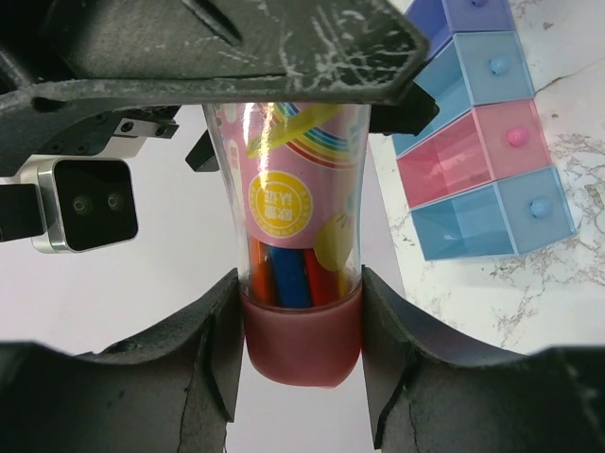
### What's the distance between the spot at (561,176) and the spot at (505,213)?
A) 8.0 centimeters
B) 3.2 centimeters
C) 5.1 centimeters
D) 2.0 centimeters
A

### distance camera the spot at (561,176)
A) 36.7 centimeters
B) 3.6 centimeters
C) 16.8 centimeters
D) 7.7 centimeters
A

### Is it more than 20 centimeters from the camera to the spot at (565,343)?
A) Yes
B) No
A

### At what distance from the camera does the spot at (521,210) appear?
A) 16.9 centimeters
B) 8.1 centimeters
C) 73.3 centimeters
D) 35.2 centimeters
D

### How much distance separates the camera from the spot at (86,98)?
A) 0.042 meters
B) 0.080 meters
B

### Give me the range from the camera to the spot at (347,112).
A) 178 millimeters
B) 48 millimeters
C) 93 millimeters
C

